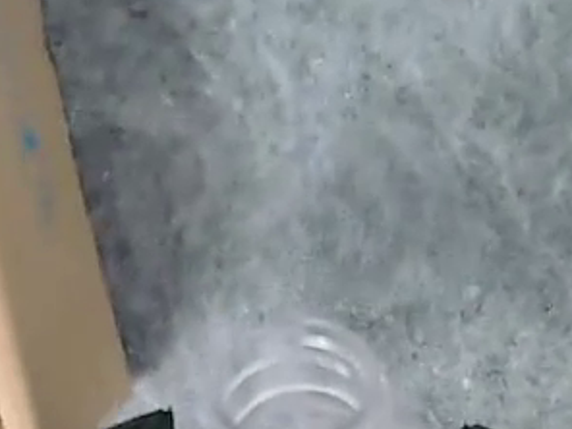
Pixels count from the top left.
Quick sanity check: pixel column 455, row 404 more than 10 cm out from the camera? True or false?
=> true
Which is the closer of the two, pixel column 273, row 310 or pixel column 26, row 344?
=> pixel column 26, row 344
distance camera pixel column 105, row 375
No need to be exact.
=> 16 cm
